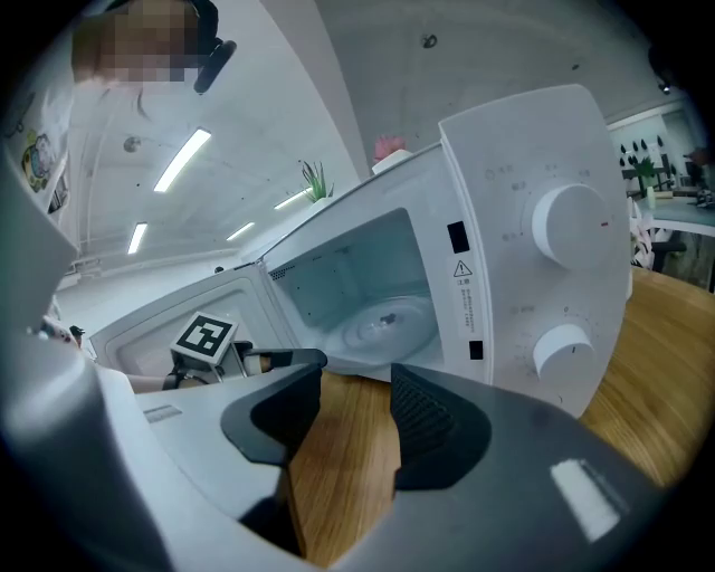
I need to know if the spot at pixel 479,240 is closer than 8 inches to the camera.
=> Yes.
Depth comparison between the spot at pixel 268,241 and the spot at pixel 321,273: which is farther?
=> The spot at pixel 268,241 is more distant.
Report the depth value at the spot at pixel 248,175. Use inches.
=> The camera is 112.9 inches from the spot at pixel 248,175.
